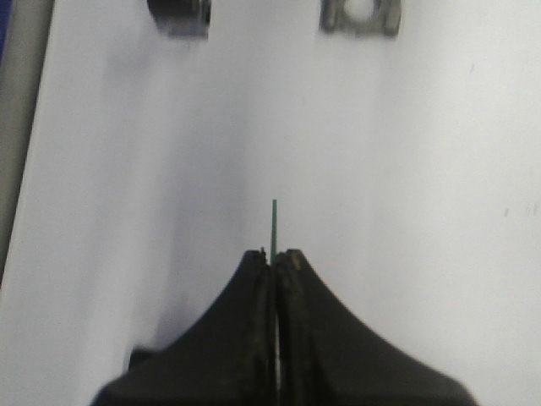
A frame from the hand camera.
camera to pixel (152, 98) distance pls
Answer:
Estimated at 0.313 m.
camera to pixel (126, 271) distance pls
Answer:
Estimated at 0.296 m.
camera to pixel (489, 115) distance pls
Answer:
Estimated at 0.273 m.
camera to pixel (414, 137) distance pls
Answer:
Estimated at 0.279 m.
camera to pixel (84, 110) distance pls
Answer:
Estimated at 0.320 m.
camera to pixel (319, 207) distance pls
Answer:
Estimated at 0.282 m.
